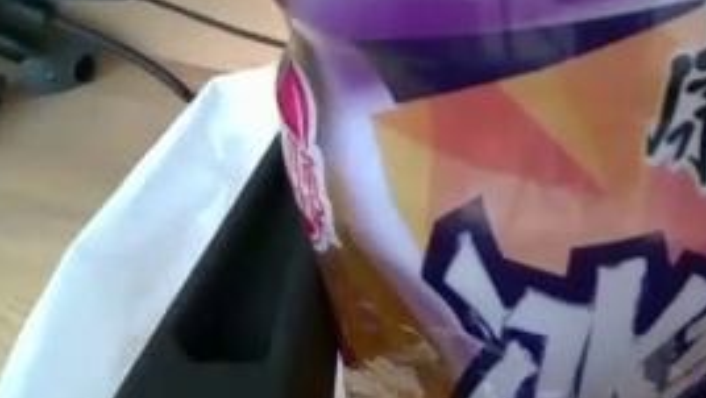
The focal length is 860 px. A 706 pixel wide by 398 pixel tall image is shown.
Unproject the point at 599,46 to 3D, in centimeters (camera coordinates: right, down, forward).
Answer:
(1.7, -1.1, 5.9)

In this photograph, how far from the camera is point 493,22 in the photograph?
0.060m

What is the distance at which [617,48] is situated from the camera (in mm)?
59

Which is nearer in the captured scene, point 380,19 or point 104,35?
point 380,19

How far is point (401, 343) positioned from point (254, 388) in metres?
0.014

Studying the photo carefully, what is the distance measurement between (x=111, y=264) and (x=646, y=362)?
130mm

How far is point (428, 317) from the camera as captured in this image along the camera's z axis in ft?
0.253

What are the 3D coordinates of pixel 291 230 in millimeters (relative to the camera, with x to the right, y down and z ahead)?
(-7, 3, 98)

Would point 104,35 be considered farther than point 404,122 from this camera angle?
Yes

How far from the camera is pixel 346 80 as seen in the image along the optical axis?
6.9 cm

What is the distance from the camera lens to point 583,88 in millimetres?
61

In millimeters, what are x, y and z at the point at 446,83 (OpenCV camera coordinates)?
(7, -9, 64)

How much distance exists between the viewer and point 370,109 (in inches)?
2.70

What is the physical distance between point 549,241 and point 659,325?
0.014m

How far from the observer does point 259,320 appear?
0.293 feet

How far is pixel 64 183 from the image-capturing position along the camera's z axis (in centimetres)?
43.9

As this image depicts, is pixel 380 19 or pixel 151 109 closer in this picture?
pixel 380 19

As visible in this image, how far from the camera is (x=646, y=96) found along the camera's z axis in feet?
0.199

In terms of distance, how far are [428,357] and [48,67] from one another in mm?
475
